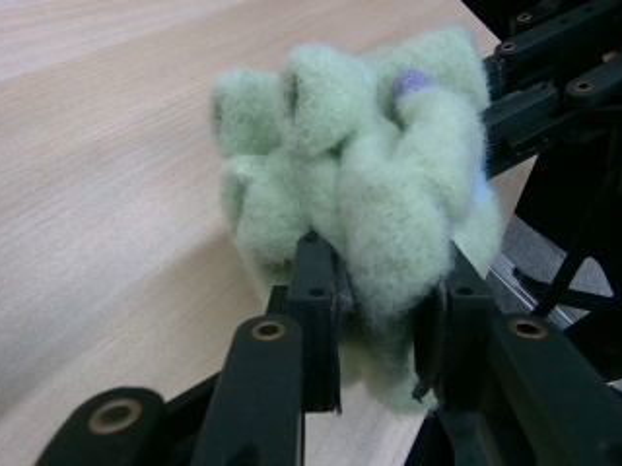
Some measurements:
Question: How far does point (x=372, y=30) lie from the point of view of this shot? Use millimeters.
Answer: 269 mm

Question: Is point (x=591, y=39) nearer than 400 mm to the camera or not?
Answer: yes

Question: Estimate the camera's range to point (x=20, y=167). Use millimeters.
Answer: 137 mm

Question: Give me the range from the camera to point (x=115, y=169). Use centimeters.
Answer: 15.0 cm

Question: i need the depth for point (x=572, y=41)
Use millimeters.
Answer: 160 mm

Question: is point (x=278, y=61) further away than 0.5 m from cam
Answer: no

